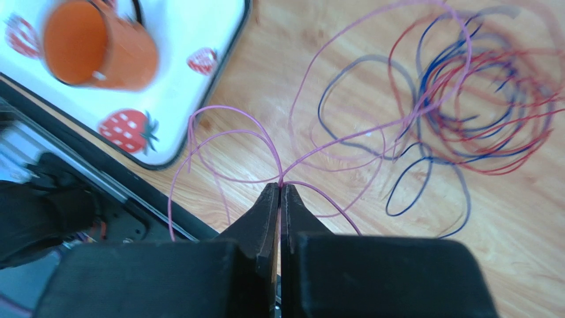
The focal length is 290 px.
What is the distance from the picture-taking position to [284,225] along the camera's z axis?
0.092 meters

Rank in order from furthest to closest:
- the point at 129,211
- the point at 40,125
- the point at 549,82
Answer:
the point at 40,125
the point at 129,211
the point at 549,82

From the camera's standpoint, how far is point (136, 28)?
1.087 feet

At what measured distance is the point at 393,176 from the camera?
32.7 centimetres

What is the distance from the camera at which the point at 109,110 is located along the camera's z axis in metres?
0.386

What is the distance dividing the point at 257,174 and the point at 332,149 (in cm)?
9.9

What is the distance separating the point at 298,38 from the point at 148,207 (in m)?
0.304

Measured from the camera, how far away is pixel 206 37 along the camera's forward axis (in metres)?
0.347

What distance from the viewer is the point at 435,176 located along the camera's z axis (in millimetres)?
318

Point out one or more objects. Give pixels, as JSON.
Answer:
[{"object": "pink cable", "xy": [280, 179]}]

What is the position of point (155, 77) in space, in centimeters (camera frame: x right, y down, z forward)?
(-16.1, -10.5, 36.8)

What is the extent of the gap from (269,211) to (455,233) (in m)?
0.306

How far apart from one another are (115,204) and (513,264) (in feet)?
1.629

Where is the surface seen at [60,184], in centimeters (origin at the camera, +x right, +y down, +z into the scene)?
(-31.0, 3.8, 40.1)

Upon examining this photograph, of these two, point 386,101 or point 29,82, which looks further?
point 29,82

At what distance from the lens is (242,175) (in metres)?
0.364

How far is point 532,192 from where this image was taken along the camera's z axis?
30.0 centimetres

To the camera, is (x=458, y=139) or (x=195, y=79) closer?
(x=458, y=139)
